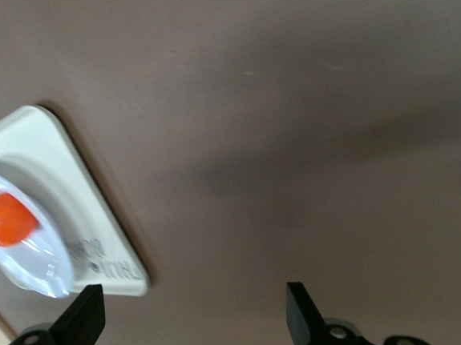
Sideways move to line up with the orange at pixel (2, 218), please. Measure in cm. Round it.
It's 27 centimetres to the left.
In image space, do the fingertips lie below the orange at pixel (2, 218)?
Yes.
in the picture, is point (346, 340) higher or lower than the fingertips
Point (346, 340) is lower in the picture.
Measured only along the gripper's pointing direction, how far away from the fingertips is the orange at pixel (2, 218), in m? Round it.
Roughly 0.25 metres ahead of the tips.
